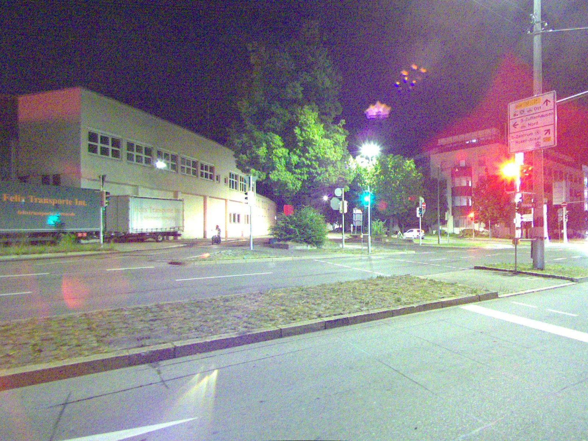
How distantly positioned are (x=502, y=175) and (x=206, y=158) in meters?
37.1

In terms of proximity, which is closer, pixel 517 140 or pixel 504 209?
pixel 517 140

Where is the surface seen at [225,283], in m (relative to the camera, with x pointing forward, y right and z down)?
(8.92, -1.66, 1.47)

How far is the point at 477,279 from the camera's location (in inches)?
377

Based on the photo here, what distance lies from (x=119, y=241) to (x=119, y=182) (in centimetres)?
729

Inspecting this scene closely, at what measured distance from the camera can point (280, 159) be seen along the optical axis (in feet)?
74.5

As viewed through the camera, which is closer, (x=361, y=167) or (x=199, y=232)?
(x=199, y=232)

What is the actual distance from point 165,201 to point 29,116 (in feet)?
39.8

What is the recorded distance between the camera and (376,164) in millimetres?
39855

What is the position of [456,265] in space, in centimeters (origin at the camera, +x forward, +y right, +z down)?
(1330, 608, 163)

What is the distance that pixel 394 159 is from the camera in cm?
3931

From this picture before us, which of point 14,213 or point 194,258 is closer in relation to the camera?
point 194,258

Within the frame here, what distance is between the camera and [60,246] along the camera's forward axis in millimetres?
18694

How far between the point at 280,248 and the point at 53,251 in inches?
459

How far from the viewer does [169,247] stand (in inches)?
871

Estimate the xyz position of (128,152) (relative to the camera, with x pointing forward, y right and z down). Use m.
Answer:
(39.64, -17.70, -6.97)

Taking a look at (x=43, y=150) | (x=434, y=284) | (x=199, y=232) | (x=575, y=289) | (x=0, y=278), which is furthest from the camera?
(x=199, y=232)

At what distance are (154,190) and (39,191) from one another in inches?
532

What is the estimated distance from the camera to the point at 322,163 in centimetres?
2305

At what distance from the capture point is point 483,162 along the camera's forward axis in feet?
211

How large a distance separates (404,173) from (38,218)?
32.6 metres

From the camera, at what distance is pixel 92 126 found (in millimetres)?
29604

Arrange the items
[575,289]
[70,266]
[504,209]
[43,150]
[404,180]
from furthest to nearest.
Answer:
[504,209]
[404,180]
[43,150]
[70,266]
[575,289]
